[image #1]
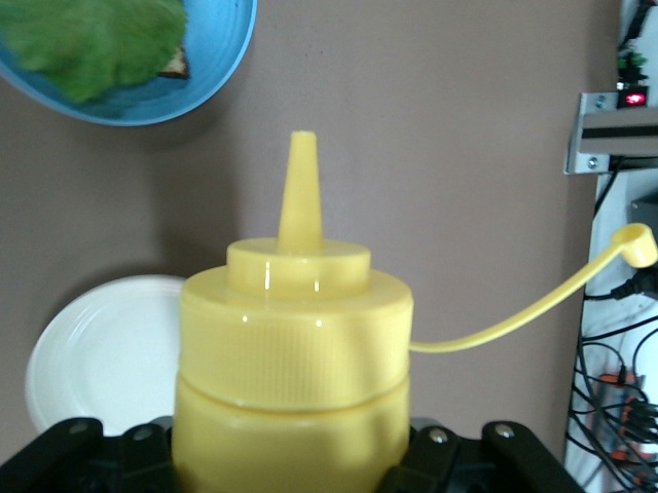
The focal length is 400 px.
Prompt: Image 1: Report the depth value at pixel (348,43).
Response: Depth: 340 mm.

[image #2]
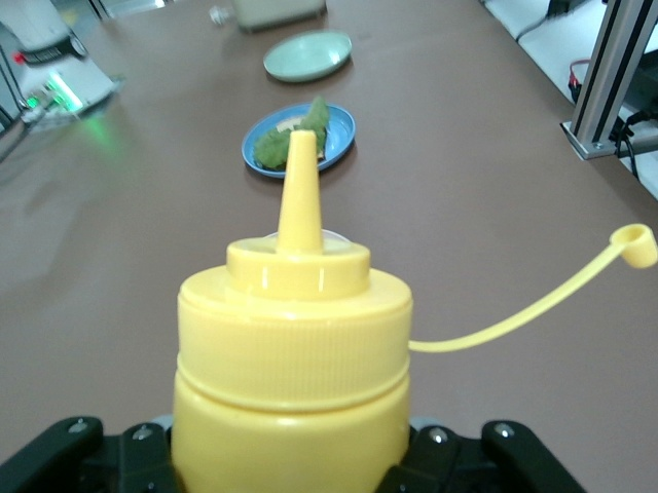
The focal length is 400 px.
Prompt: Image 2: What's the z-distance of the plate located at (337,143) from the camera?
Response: Estimated at 665 mm.

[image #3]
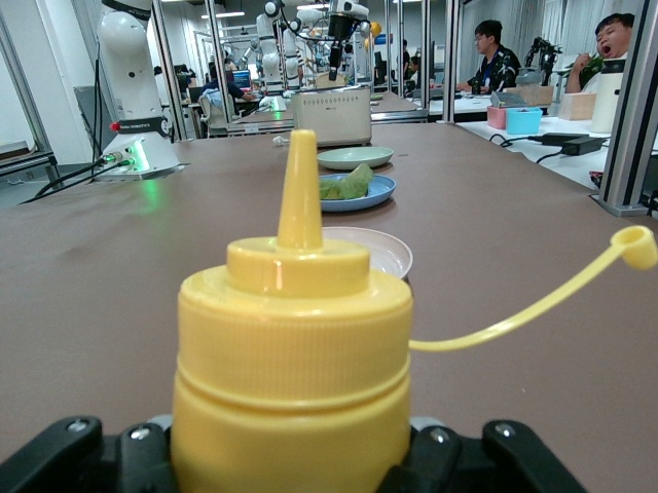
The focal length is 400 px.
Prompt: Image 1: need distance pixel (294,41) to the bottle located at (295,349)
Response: Estimated: 322 mm.

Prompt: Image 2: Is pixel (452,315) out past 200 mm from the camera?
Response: yep

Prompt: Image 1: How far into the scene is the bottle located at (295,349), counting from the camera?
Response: About 73 mm from the camera.

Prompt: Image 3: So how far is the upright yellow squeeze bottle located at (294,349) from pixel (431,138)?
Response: Somewhere around 1342 mm.

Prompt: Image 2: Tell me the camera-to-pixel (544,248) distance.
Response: About 471 mm.

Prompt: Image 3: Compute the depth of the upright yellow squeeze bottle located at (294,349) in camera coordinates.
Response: I'd estimate 76 mm.

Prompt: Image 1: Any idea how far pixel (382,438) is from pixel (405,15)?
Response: Approximately 357 mm.

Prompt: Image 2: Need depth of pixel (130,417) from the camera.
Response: 434 mm or so.

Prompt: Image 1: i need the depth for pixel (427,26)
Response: Somewhere near 351 mm.

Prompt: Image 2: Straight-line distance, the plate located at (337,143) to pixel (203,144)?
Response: Best guess: 279 mm.

